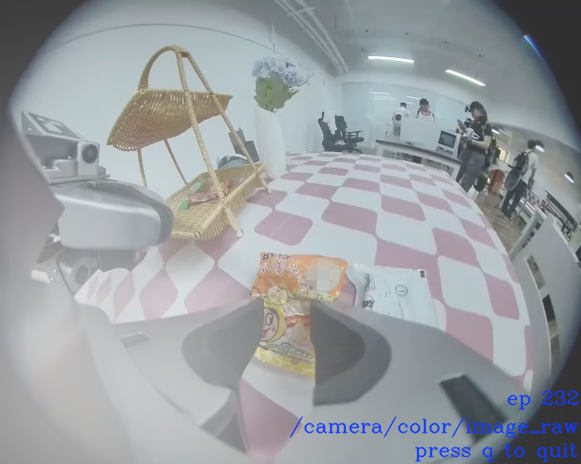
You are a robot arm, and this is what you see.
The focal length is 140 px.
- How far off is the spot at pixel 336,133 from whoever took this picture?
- I'd estimate 90.7 inches.
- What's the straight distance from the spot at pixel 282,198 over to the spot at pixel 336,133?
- About 115.4 inches apart.
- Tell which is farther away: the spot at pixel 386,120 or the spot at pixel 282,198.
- That's the spot at pixel 386,120.
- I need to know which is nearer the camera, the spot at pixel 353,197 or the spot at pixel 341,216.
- The spot at pixel 341,216, by the look of it.
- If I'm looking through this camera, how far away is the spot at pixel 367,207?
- 8.6 inches or so.
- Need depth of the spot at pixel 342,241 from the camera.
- It's roughly 6.6 inches from the lens.
